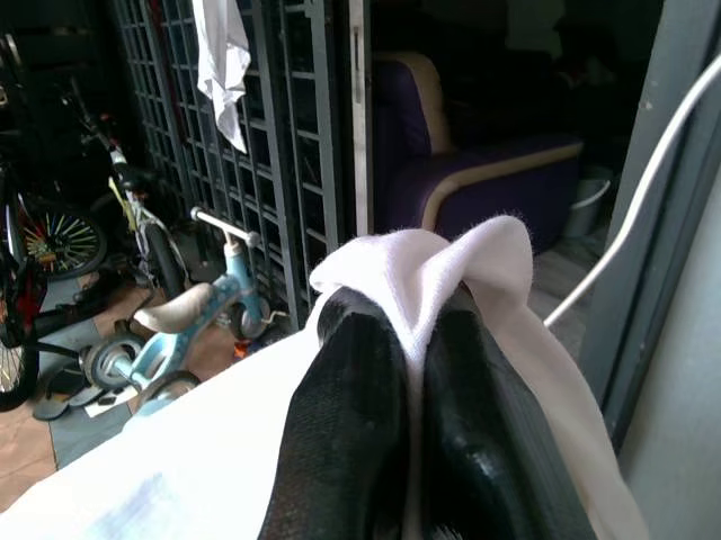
Give the depth of the surface at [110, 410] relative to the camera. Give it in centimetres. 122.7 cm.
If you measured from the camera, would the surface at [330, 299] or the surface at [299, 46] be closer? It's the surface at [330, 299].
How far is the surface at [474, 252] from where the picture was taken (centimetres)? It's 8.8 cm away.
Between the surface at [669, 404] and the surface at [673, 258], what's closest to the camera? That would be the surface at [673, 258].
Guess how far the surface at [631, 432] is from the lens. Give it in centimetres. Depth: 68.5 cm.
How far from the surface at [299, 46] is the surface at [631, 432] (centimetres)? About 98.6 cm.
